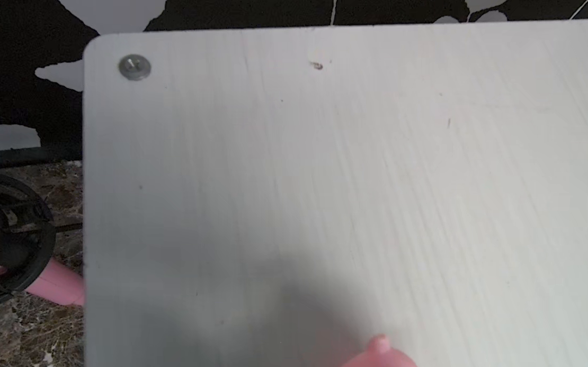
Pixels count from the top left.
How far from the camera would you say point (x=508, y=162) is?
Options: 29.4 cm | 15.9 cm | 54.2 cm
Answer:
15.9 cm
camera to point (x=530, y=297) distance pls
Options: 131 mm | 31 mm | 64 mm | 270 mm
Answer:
131 mm
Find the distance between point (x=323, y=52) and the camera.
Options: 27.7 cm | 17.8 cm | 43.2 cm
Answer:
17.8 cm
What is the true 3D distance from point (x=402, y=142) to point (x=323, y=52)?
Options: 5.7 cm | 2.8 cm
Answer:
5.7 cm
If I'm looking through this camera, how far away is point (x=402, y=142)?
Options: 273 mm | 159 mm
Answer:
159 mm
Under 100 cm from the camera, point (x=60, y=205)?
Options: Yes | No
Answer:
Yes
